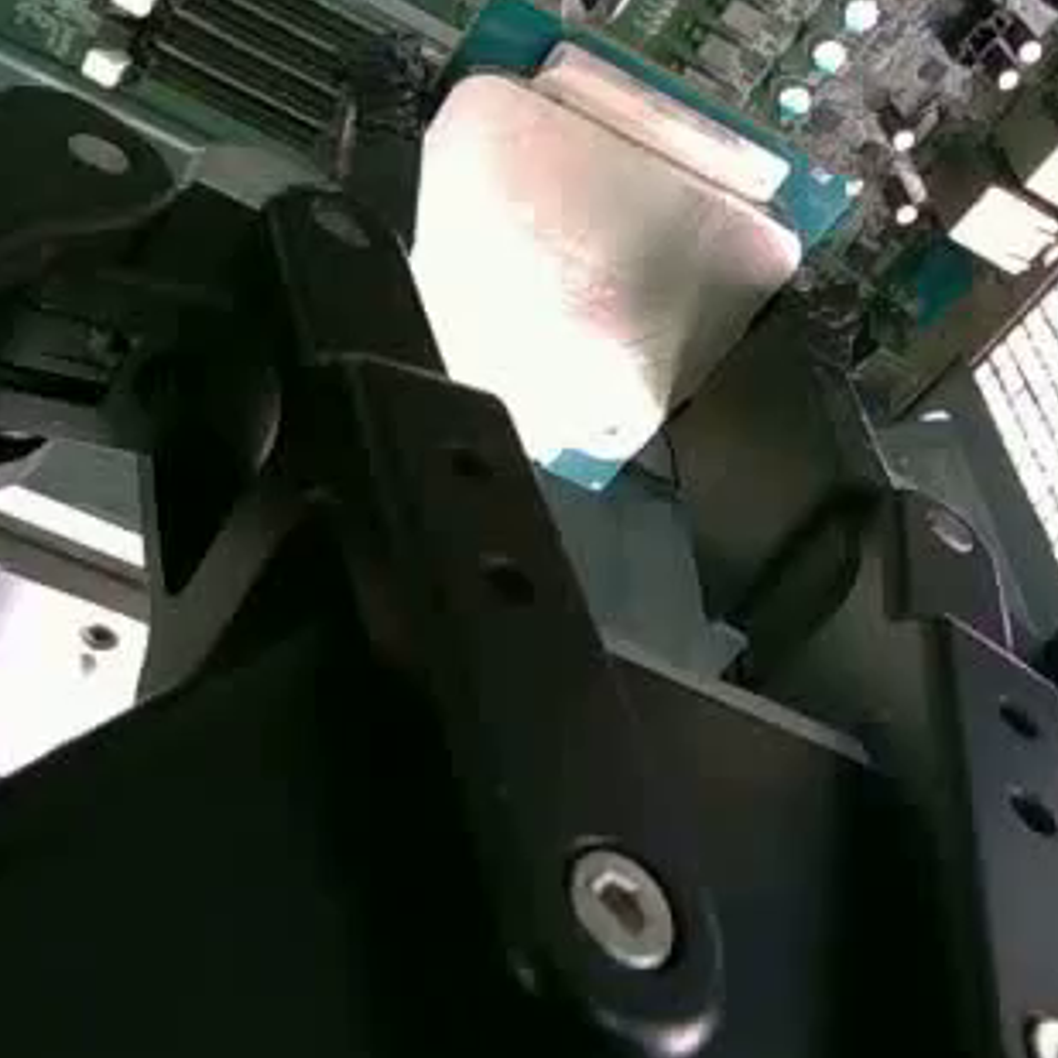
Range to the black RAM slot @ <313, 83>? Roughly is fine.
341 mm
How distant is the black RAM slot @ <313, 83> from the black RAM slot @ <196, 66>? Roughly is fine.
29 mm
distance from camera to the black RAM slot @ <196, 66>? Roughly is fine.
338 mm
